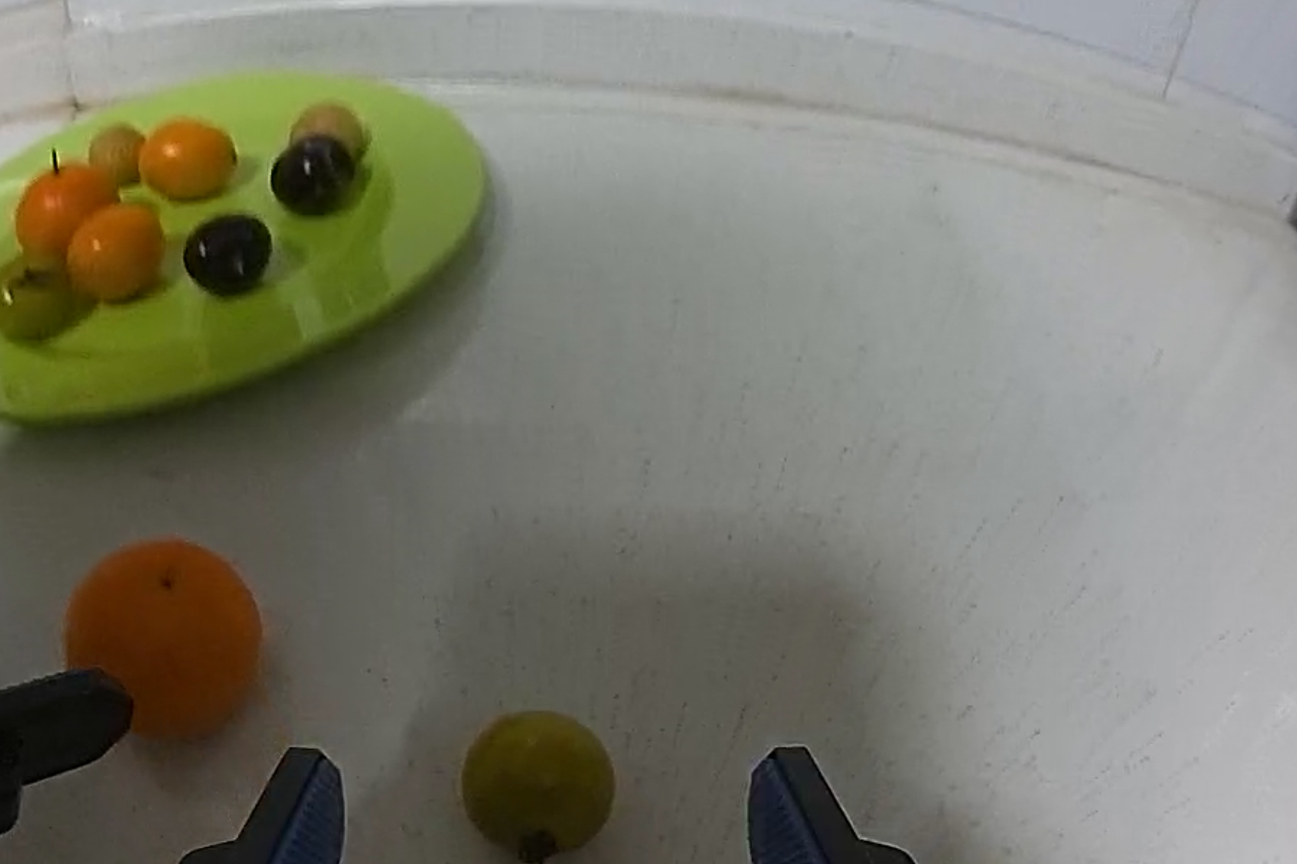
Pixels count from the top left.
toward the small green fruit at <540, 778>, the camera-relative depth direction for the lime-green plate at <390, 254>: closer
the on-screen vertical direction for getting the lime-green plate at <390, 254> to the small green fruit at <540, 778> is down
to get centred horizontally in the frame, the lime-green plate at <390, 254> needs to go right.
